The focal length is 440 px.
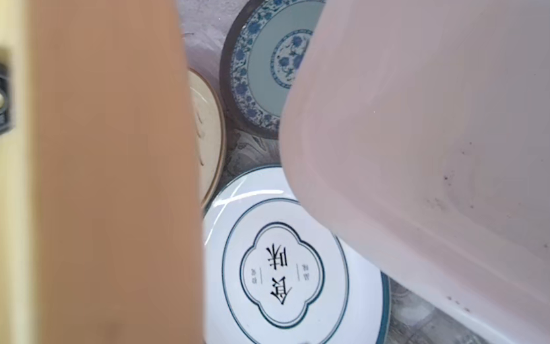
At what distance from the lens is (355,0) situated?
20.9 centimetres

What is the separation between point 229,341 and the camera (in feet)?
1.333

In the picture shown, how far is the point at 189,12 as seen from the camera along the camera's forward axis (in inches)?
20.06

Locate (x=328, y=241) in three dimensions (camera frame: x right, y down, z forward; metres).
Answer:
(0.037, 0.050, 0.383)

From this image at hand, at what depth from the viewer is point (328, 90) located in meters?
0.215

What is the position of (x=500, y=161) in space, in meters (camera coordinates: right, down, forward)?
(0.142, -0.009, 0.337)

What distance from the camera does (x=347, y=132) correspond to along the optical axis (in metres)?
0.230

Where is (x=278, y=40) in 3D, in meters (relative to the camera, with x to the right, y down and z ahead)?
(0.001, -0.121, 0.438)

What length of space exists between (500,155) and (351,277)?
0.129 metres

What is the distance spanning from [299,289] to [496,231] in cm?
14.4

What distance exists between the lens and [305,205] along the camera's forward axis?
0.207 m

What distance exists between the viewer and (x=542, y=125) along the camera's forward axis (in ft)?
1.076

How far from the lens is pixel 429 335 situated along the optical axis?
1.134 ft

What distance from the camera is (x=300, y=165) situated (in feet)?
0.680

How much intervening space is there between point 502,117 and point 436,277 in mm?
200

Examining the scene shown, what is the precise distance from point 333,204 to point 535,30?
224 mm
